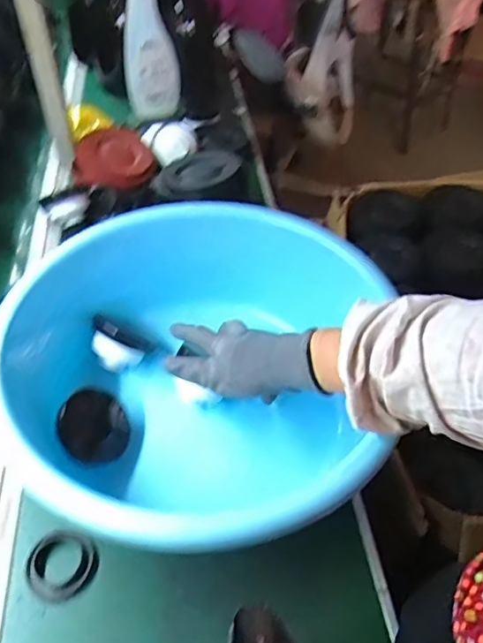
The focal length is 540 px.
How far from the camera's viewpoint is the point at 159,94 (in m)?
1.015

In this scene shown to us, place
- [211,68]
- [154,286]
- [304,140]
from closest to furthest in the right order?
1. [154,286]
2. [211,68]
3. [304,140]

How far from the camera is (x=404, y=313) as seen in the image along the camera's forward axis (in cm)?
38.0

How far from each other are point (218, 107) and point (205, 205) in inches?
23.11

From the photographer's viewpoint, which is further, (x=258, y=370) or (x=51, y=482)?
(x=258, y=370)

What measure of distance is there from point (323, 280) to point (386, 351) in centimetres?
25.3

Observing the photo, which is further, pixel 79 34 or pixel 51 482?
pixel 79 34

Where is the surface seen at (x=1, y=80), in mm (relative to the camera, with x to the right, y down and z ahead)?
(-416, -417, 934)

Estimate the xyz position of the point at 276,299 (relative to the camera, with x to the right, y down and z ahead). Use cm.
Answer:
(4.4, -2.7, 66.4)

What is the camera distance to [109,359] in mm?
598

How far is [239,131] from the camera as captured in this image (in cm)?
101.4

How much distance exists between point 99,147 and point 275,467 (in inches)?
22.35

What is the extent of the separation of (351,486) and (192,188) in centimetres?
54.3

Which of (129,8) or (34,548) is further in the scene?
(129,8)

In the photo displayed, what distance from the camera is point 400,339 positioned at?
0.375 meters

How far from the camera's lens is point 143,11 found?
92.3 cm

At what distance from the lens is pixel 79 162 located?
33.60 inches

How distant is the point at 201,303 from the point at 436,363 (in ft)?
1.219

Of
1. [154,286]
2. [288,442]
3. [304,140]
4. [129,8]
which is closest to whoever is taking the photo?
[288,442]

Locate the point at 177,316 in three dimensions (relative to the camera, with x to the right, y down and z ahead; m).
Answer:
(-0.081, -0.006, 0.677)

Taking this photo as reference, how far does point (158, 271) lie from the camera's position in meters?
0.643

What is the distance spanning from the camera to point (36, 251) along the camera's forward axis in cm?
78.9

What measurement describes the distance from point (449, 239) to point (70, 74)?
34.65 inches
